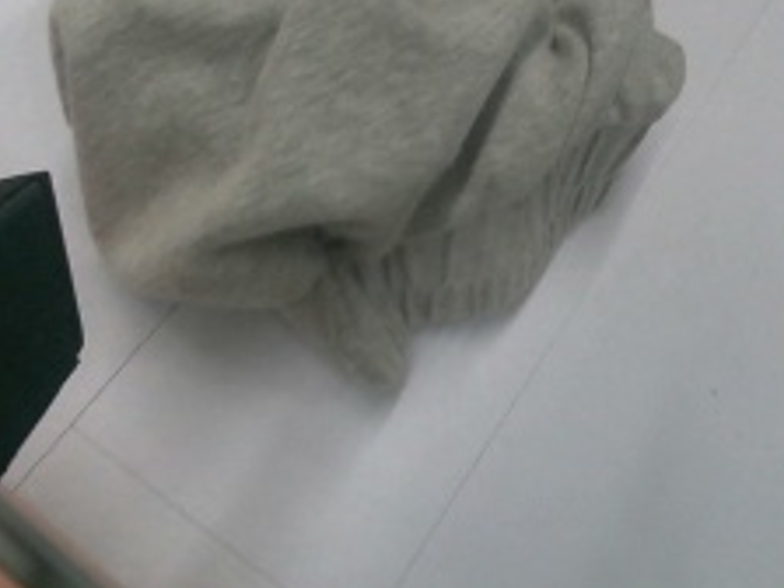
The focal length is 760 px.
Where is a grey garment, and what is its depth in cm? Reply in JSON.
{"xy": [369, 68], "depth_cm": 14.8}
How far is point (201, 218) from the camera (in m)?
0.156
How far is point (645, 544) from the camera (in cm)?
21.1
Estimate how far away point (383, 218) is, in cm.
15.3
